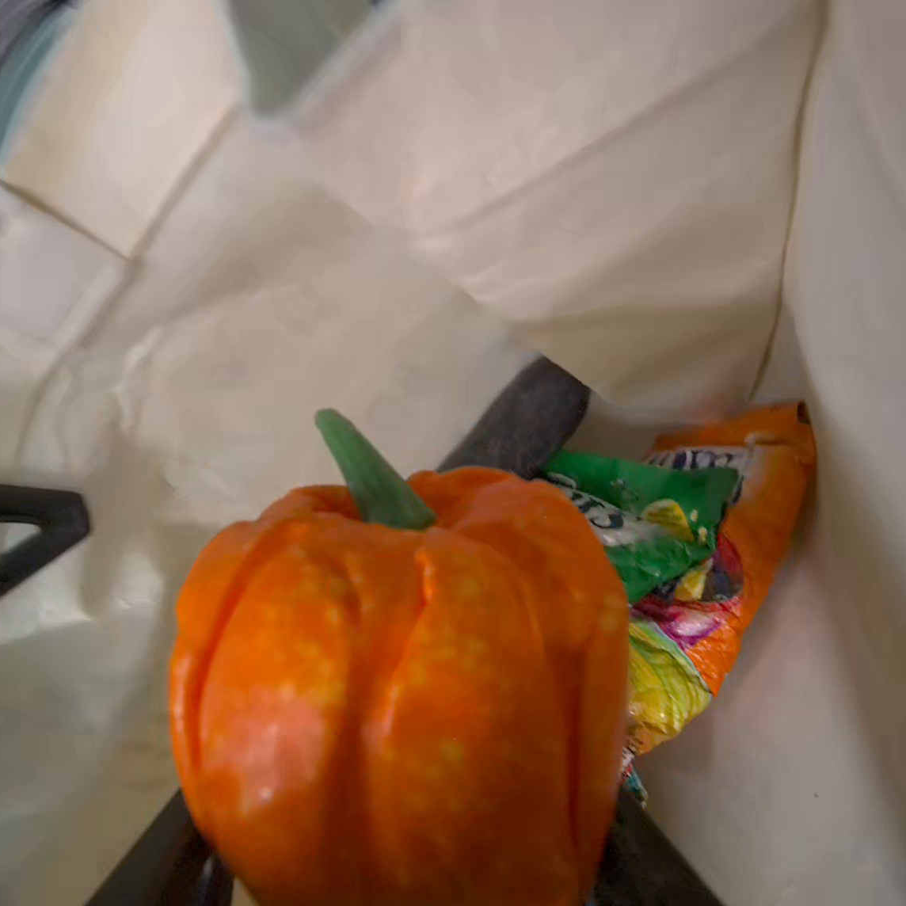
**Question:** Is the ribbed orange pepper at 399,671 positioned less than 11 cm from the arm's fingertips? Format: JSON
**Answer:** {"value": true}

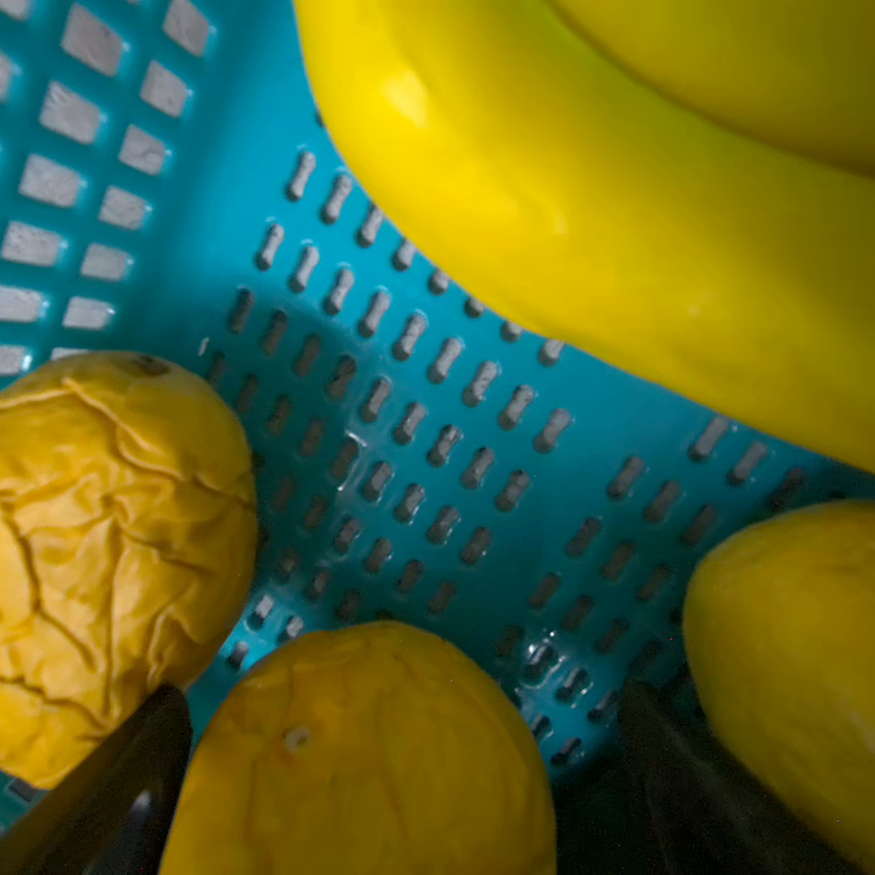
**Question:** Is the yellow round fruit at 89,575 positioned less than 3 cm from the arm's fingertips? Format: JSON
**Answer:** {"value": false}

